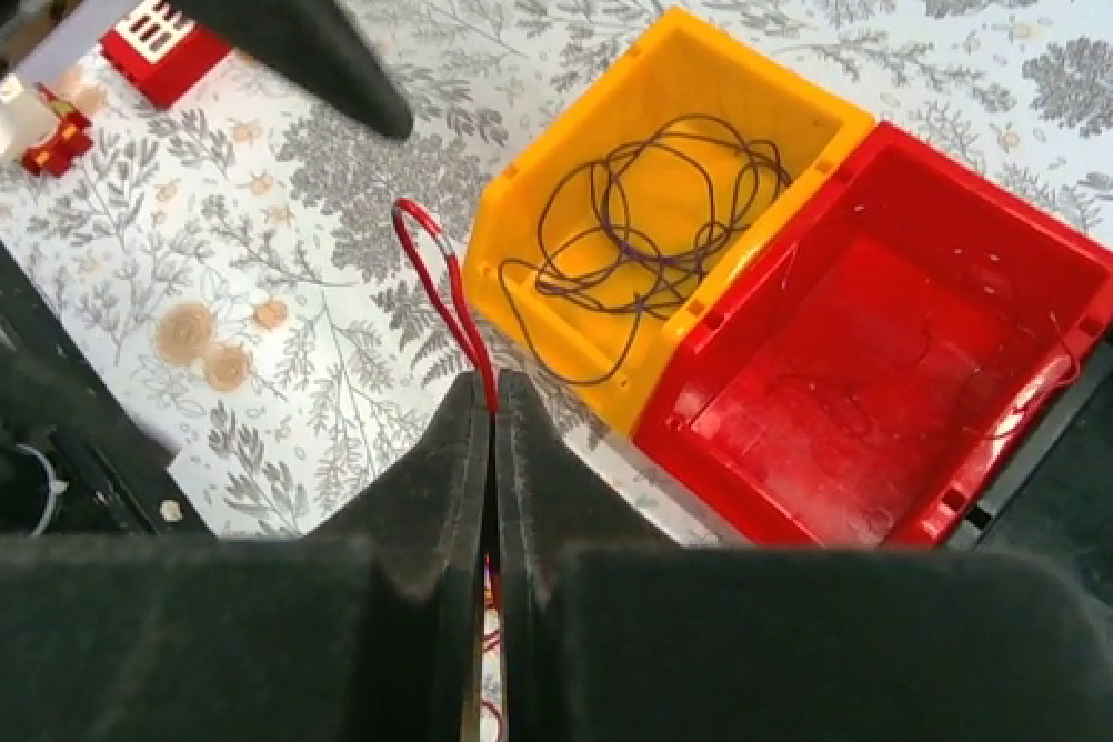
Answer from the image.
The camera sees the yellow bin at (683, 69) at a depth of 46 centimeters.
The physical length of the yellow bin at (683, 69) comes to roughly 18 centimeters.
